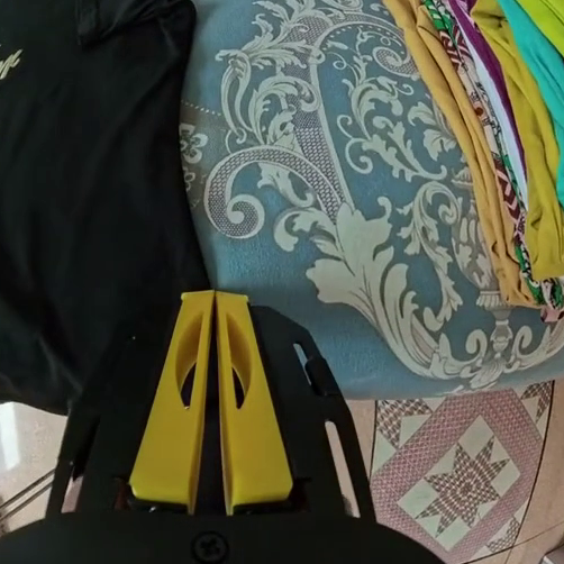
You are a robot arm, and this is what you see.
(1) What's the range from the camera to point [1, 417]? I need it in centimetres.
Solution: 74
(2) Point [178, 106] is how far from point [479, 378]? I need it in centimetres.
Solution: 36
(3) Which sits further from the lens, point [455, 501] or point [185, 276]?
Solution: point [455, 501]
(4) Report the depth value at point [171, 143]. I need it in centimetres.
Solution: 24
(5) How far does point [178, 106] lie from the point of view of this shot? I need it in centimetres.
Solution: 25
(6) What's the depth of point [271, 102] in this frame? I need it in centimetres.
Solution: 25
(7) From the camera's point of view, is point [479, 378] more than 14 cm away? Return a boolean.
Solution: True
